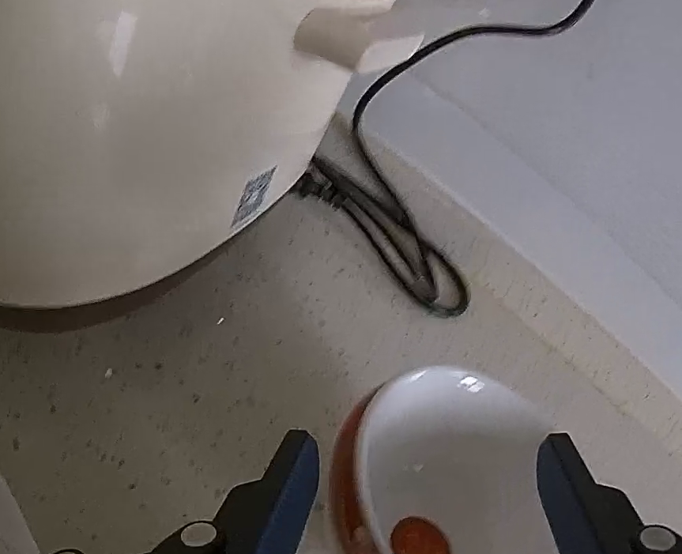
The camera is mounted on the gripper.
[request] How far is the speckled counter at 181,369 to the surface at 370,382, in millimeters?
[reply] ~104mm.
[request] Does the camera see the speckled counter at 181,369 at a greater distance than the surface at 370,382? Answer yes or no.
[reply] No.
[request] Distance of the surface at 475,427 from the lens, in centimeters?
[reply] ~18.0cm.
